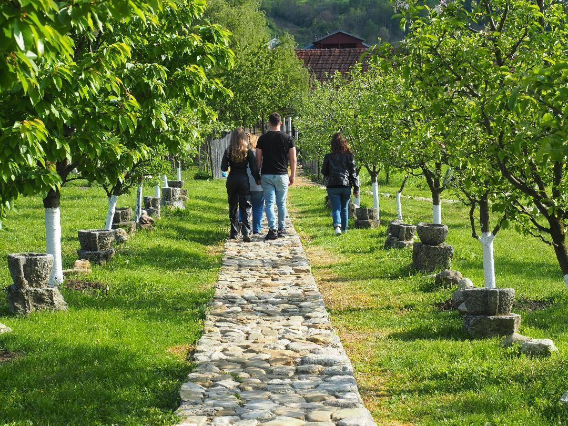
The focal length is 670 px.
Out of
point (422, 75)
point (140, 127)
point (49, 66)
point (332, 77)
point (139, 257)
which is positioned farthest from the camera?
point (332, 77)

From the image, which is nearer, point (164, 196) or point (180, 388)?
point (180, 388)

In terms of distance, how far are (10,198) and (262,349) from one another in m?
2.81

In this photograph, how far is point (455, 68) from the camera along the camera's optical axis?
555 cm

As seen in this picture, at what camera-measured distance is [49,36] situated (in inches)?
110

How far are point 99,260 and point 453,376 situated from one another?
6556 millimetres

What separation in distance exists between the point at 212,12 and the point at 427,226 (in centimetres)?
3196

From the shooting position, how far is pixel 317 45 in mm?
70688

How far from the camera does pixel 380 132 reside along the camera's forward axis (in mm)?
13969

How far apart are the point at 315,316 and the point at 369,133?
8.08m

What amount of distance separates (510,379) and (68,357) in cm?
389

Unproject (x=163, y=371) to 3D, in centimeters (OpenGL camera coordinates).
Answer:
(-108, -142, -597)

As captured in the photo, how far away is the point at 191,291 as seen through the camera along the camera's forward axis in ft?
30.5

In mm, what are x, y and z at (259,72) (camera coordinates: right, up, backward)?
(-1200, 6757, -31953)

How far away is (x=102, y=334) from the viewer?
6.89 metres

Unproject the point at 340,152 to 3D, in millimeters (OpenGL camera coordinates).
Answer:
(1226, 1317, -14422)

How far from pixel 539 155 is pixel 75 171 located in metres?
28.9

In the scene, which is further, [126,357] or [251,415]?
[126,357]

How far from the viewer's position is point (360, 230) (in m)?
15.2

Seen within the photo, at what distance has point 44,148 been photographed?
17.2 feet

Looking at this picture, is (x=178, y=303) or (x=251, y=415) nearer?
(x=251, y=415)

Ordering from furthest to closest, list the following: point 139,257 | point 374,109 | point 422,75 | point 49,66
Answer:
1. point 374,109
2. point 139,257
3. point 422,75
4. point 49,66

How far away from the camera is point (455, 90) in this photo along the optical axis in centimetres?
652
